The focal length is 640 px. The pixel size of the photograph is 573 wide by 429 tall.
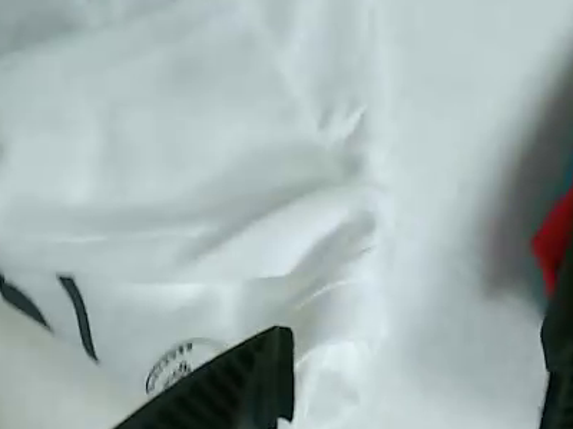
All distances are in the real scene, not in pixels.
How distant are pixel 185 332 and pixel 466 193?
0.414ft

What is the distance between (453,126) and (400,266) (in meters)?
0.06

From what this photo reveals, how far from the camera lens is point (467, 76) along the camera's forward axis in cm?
26.5

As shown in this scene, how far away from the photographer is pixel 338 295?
25.7 centimetres

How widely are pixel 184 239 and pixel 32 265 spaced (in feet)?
0.18

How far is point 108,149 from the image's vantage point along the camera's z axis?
249 millimetres

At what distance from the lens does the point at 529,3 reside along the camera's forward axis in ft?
0.88

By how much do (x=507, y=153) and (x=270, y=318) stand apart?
120mm

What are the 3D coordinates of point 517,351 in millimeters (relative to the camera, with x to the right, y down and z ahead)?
(98, 58, 264)

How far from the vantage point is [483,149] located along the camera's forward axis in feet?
0.87

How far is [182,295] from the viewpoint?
0.819ft

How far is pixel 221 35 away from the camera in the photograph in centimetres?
25.5

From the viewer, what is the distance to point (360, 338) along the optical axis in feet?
0.84

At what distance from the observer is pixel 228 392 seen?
112 millimetres

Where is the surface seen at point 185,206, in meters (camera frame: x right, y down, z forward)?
(-0.039, -0.003, 0.252)

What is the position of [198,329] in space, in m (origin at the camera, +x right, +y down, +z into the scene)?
(-0.034, 0.045, 0.251)

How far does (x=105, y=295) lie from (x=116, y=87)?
0.255 ft

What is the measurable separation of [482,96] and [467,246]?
0.204ft
